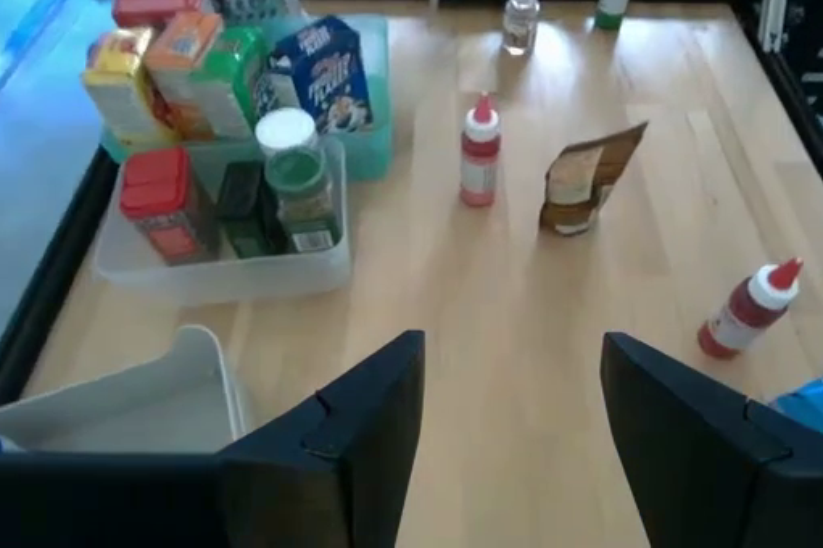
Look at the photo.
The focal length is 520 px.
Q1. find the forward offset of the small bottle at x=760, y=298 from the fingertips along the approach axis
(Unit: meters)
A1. 0.228

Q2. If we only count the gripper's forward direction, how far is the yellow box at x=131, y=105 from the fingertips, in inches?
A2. 13.5

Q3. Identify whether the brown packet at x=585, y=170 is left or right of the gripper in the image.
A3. right

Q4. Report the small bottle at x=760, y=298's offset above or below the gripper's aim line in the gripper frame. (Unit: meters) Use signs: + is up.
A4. -0.088

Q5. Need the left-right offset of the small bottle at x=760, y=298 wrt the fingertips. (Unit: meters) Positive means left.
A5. -0.192

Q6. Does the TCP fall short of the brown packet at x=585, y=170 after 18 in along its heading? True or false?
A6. False

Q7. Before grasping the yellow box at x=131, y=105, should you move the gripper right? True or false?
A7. False

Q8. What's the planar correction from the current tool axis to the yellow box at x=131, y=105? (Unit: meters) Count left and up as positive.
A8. (0.283, 0.032)

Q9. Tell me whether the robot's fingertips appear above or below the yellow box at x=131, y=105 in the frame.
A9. Below

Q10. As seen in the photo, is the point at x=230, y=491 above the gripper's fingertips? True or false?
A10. False

